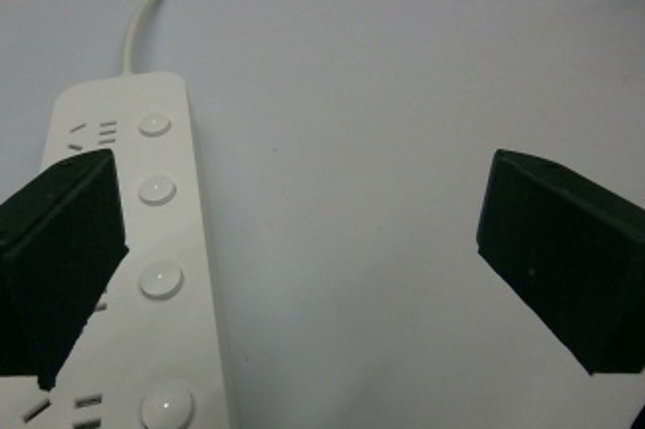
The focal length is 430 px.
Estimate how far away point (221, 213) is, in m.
0.212
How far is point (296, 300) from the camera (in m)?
0.178
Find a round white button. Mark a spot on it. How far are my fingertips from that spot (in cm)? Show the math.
Where the fingertips would meet: pixel (310, 198), depth ≈ 11.2 cm
Round white button: pixel (161, 277), depth ≈ 14.7 cm
Ahead = object depth - fingertip depth = 14.7 - 11.2 = 3.5 cm
Right of the fingertips ≈ -4.8 cm
Down from the fingertips ≈ 2.7 cm
Distance = √(ahead² + right² + down²) = √(3.5² + (-4.8)² + 2.7²) = 6.5 cm
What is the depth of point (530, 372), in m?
0.154
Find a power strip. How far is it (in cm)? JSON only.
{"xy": [141, 376], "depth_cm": 12.6}
